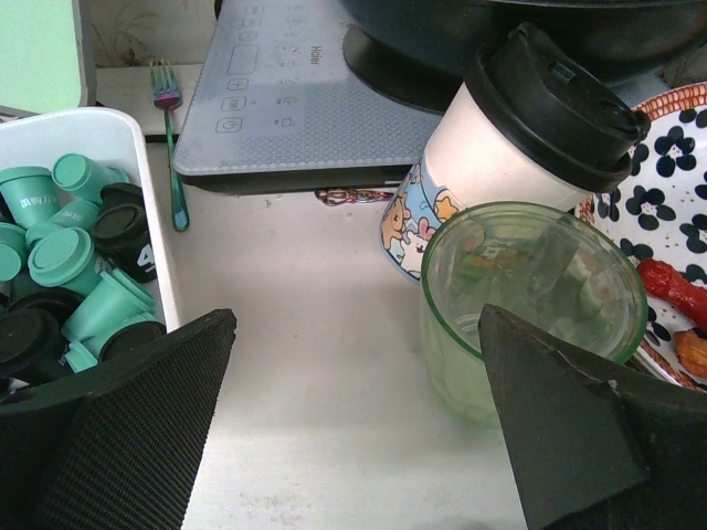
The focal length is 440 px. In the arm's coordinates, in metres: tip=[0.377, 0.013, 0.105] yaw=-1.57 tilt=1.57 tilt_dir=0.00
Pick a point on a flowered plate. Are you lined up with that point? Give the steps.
Flowered plate: at (654, 215)
Going straight down, the gripper lands at: (353, 421)
Offset right in the image ≈ 0.175 m
Offset up in the image ≈ 0.101 m
Image right, in the arm's axes = (cos(yaw), sin(yaw)) = (cos(-1.57), sin(-1.57)) = (0.001, -1.000)
Image up, in the arm's axes = (-sin(yaw), cos(yaw)) = (1.000, 0.001)
Move = offset right × image right + offset up × image up = 0.175 × (0.001, -1.000) + 0.101 × (1.000, 0.001) = (0.101, -0.175) m
New position = tip + move = (0.377, 0.013) + (0.101, -0.175) = (0.478, -0.162) m
Length of the move = √(0.101² + (-0.175)²) = 0.202 m
Lined up (within 0.02 m)? 0.202 ≥ 0.02, so no
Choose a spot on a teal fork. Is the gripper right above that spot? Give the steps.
Teal fork: at (166, 85)
Going straight down, the gripper lands at: (353, 421)
Offset right in the image ≈ -0.177 m
Offset up in the image ≈ 0.308 m
Image right, in the arm's axes = (cos(yaw), sin(yaw)) = (cos(-1.57), sin(-1.57)) = (0.001, -1.000)
Image up, in the arm's axes = (-sin(yaw), cos(yaw)) = (1.000, 0.001)
Move = offset right × image right + offset up × image up = -0.177 × (0.001, -1.000) + 0.308 × (1.000, 0.001) = (0.308, 0.177) m
New position = tip + move = (0.377, 0.013) + (0.308, 0.177) = (0.685, 0.190) m
Length of the move = √(0.308² + 0.177²) = 0.355 m
Lined up (within 0.02 m)? 0.355 ≥ 0.02, so no
